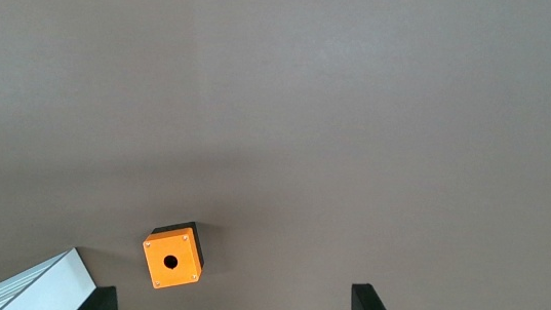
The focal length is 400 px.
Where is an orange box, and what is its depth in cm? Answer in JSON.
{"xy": [172, 250], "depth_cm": 60.6}
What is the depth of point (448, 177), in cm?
64.1
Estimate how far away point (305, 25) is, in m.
0.612
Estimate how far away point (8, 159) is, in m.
0.654
